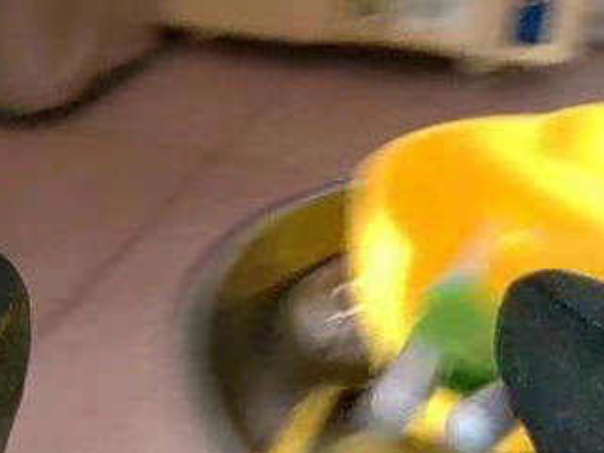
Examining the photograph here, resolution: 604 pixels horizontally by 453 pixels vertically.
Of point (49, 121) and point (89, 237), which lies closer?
point (89, 237)

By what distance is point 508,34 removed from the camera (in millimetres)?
371

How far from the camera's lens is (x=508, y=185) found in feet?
0.808

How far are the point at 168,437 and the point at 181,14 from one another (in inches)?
10.70

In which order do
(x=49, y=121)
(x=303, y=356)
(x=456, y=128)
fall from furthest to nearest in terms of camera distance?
(x=49, y=121)
(x=456, y=128)
(x=303, y=356)

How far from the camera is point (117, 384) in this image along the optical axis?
0.214m

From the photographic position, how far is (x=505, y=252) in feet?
0.799

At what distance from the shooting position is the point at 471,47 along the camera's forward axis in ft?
1.237

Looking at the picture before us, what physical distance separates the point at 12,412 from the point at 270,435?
0.092m

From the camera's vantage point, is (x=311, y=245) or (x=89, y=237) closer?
(x=311, y=245)

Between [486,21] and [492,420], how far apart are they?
30.1cm

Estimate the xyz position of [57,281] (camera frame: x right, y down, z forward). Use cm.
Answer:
(-8.4, 1.9, 25.3)

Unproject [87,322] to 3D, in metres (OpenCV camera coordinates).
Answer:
(-0.069, 0.031, 0.236)

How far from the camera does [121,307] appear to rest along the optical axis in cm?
24.4

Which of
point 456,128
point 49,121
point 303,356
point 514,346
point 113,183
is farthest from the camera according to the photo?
point 49,121

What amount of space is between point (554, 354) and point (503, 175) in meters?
0.158

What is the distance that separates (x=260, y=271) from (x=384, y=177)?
46 millimetres

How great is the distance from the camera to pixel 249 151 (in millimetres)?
340

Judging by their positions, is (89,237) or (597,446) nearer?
(597,446)

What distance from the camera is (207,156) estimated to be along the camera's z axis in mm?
333

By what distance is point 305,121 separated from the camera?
365mm

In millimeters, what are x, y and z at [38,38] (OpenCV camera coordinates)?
(-115, -82, 326)

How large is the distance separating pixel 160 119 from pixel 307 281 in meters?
0.159
